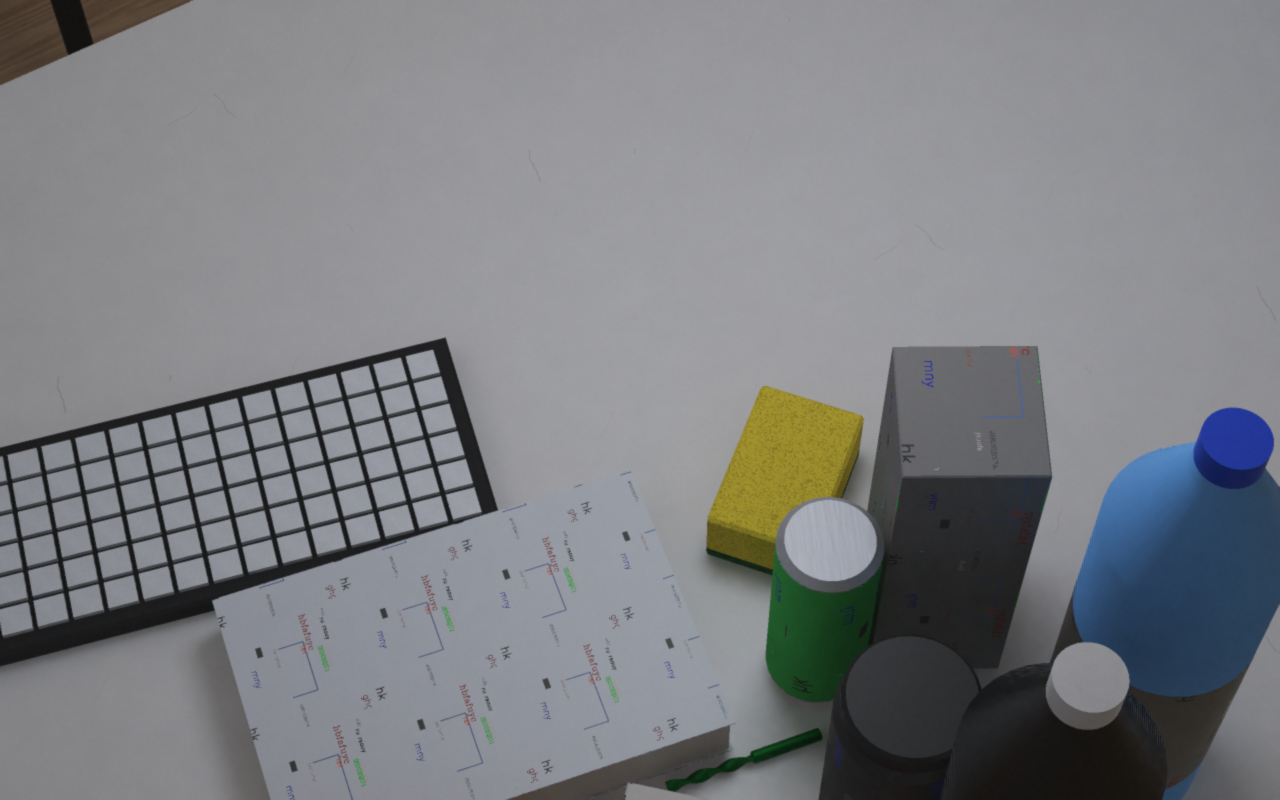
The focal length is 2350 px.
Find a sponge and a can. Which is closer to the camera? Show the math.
Sponge: pixel (779, 473), depth ≈ 127.3 cm
Can: pixel (821, 595), depth ≈ 113.7 cm
Depths: 113.7 < 127.3
Closer to the camera: can
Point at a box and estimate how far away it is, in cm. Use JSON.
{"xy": [958, 493], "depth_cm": 109.4}
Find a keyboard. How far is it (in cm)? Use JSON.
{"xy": [229, 495], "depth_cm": 129.8}
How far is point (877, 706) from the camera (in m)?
1.082
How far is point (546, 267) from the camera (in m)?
1.396
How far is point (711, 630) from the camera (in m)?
1.267
